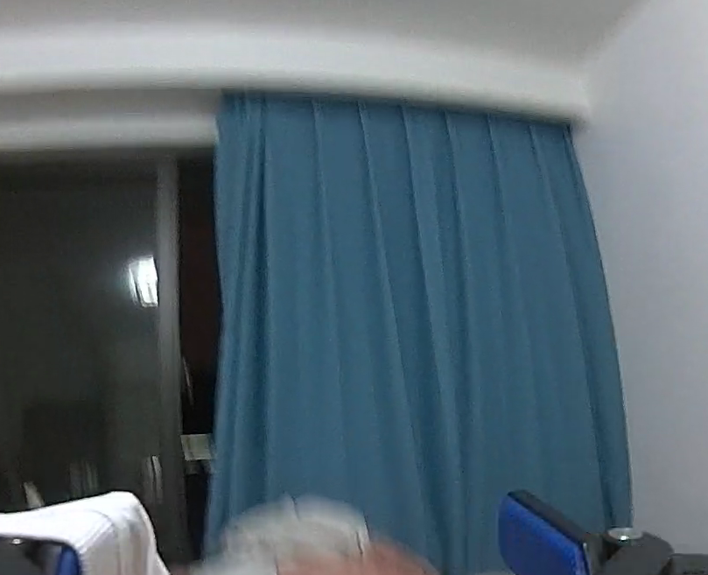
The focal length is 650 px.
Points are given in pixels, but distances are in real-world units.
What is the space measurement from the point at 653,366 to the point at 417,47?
135.7 cm

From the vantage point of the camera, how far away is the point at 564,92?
232.5 cm

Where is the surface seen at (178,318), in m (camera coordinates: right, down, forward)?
(-0.560, 0.093, 2.038)

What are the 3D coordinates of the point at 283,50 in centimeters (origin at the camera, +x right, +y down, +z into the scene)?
(-22.9, -79.8, 207.6)

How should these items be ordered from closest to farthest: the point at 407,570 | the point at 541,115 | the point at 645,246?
the point at 407,570 < the point at 645,246 < the point at 541,115

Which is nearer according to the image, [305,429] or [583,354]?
[305,429]

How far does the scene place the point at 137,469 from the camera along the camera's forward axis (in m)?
1.856

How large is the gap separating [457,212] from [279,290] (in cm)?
67.1

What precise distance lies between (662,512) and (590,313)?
2.397 feet

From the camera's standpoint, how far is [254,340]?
1.879 m

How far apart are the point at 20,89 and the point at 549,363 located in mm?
1957

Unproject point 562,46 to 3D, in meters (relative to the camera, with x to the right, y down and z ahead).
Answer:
(0.774, -0.903, 2.225)

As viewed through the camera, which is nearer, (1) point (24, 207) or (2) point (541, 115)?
(1) point (24, 207)

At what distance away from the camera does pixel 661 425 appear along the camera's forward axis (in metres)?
1.908

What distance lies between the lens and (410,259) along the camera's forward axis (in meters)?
2.090

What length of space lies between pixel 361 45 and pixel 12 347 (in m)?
1.532

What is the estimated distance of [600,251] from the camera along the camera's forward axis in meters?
2.269

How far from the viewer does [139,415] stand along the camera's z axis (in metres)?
1.908

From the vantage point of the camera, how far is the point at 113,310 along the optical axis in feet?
6.499

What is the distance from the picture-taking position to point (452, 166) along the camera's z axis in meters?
2.229

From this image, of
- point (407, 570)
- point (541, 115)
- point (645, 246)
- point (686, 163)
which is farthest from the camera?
point (541, 115)

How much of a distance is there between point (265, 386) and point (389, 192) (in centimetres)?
76.0
